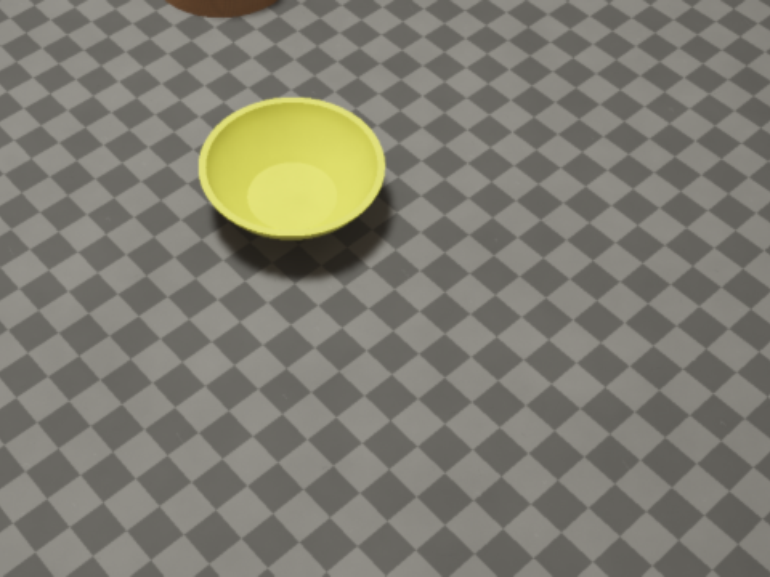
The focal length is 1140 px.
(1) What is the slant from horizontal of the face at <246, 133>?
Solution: Approximately 54 degrees.
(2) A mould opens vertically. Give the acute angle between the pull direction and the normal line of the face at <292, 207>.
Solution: Approximately 0 degrees.
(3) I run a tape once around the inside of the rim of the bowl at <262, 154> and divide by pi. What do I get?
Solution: Approximately 0.101 meters.
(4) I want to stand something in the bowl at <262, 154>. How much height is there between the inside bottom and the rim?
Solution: Approximately 0.029 meters.
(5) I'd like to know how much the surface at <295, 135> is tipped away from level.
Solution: Approximately 48 degrees.
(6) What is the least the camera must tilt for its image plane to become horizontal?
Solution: Approximately 36 degrees.
